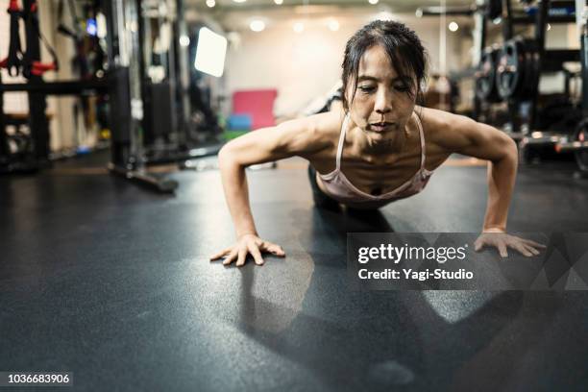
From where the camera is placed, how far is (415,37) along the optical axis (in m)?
1.11

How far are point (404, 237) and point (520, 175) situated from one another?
7.10 feet

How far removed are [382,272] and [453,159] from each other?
3.16 meters

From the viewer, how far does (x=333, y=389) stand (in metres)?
0.68

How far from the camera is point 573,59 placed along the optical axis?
3426mm

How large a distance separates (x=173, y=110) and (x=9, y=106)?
208cm

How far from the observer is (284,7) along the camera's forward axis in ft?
26.6

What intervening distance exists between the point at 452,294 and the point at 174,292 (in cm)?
59

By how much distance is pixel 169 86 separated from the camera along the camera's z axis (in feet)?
12.0

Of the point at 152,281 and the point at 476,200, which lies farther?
the point at 476,200

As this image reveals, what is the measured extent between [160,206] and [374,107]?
4.50 ft

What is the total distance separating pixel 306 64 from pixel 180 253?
7.36 metres

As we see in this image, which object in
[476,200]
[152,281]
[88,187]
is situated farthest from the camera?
[88,187]

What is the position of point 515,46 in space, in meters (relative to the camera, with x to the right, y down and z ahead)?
(1.49, -1.00, 3.31)

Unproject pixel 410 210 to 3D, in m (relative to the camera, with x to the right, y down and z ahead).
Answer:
(0.46, 0.06, 1.94)

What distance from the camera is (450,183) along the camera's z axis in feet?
8.72

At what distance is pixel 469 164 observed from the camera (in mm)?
3549

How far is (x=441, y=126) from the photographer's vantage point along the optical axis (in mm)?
1269

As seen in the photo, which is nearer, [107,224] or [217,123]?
[107,224]

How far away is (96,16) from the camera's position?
3309mm

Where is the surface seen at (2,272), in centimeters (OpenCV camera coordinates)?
(-74, 19, 125)

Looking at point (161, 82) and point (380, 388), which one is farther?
point (161, 82)

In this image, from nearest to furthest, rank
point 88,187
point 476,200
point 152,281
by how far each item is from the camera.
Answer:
point 152,281 → point 476,200 → point 88,187
